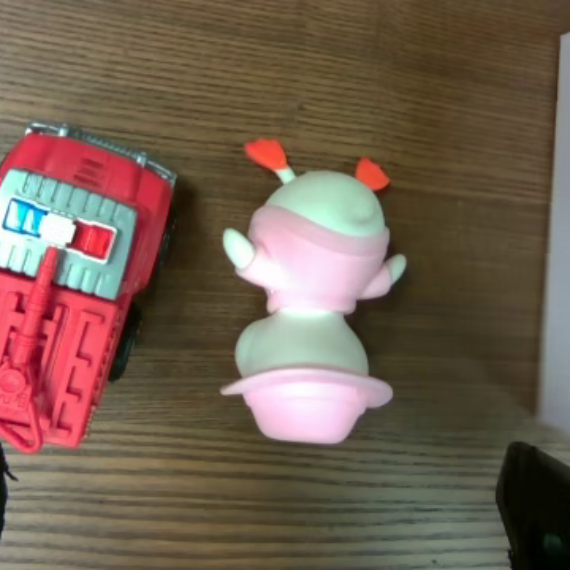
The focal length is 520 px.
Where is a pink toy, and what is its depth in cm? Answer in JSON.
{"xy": [309, 254], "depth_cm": 18.6}
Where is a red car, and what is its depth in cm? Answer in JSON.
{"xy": [70, 250], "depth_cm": 14.2}
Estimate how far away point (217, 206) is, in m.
0.220
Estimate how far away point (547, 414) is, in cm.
26.4
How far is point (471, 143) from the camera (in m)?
0.241
